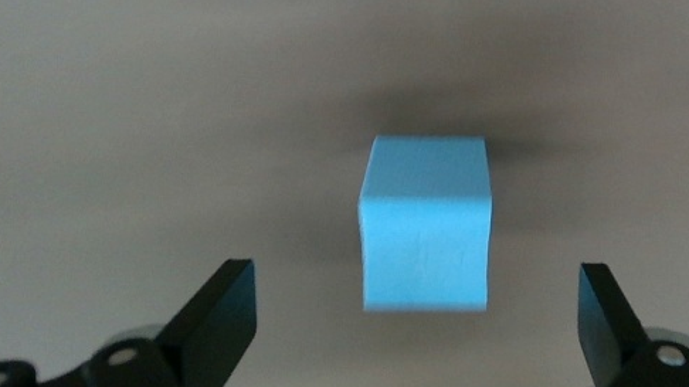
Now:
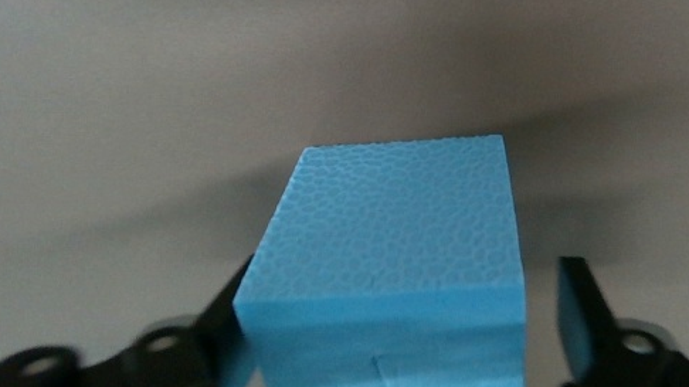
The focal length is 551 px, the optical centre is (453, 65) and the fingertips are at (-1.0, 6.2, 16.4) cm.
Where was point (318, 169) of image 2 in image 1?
[386, 148]
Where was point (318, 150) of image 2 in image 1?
[384, 139]
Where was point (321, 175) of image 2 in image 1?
[388, 151]
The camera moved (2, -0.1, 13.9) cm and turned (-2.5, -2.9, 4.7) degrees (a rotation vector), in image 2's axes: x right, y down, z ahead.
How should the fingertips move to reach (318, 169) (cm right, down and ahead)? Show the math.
Same point in image 1: (386, 148)
Lens distortion: small
Corrected for the turn = (386, 148) rotated by (2.5, 2.9, -4.7) degrees = (420, 127)
Parallax in x = 420 - 318 = 102 px
Pixels from centre = 420 - 453 = -33 px
Depth = (focal length * move right - pixels from centre * move ahead) / parallax = (551 * 2 - (-33) * 13.9) / 102 = (1102 - (-458.7)) / 102 = 1560.7 / 102 = 15.3 cm
Right of the camera = (x - centre x) * depth / focal length = (318 - 453) * 15.3 / 551 = -3.7 cm
Down from the camera = (y - centre y) * depth / focal length = (169 - 65) * 15.3 / 551 = 2.9 cm
From the fingertips = (right, down, depth) - fingertips = (-3.7, 2.9, 15.3) - (-1.0, 6.2, 16.4) = (-2.7, -3.3, -1.1) cm
Would the fingertips close on that exact spot? no
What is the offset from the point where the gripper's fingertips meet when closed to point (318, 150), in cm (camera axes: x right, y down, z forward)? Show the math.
Same point in image 1: (384, 139)
Lens distortion: small
Corrected for the turn = (384, 139) rotated by (2.5, 2.9, -4.7) degrees = (418, 119)
Parallax in x = 418 - 318 = 100 px
Pixels from centre = 418 - 453 = -35 px
Depth = (focal length * move right - pixels from centre * move ahead) / parallax = (551 * 2 - (-35) * 13.9) / 100 = (1102 - (-486.5)) / 100 = 1588.5 / 100 = 15.9 cm
Right of the camera = (x - centre x) * depth / focal length = (318 - 453) * 15.9 / 551 = -3.9 cm
Down from the camera = (y - centre y) * depth / focal length = (150 - 65) * 15.9 / 551 = 2.5 cm
From the fingertips = (right, down, depth) - fingertips = (-3.9, 2.5, 15.9) - (-1.0, 6.2, 16.4) = (-2.9, -3.7, -0.5) cm
Would the fingertips close on that exact spot? no
